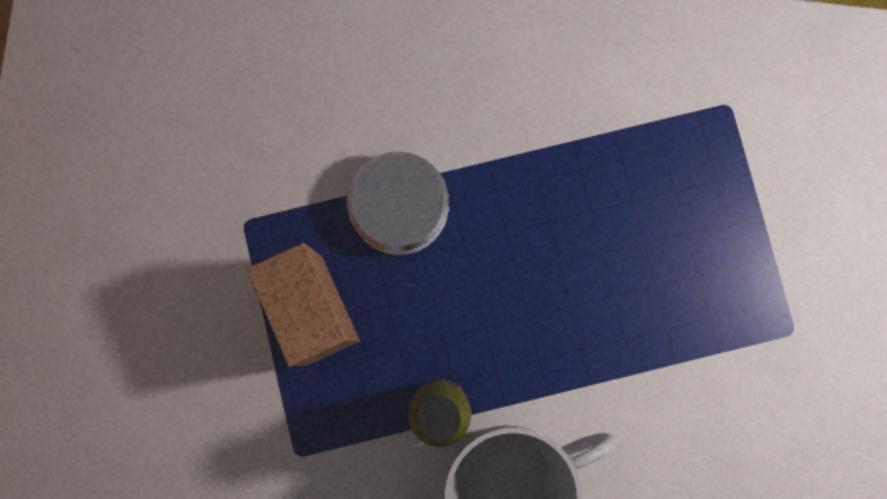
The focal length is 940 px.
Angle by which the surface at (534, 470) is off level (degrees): 0
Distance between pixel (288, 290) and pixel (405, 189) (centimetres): 14.2
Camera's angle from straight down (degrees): 6
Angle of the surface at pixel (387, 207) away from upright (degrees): 90
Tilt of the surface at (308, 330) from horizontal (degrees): 0
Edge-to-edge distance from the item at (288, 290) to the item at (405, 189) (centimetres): 3.7
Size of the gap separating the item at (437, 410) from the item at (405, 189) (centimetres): 11.0
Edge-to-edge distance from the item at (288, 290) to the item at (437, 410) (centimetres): 6.5
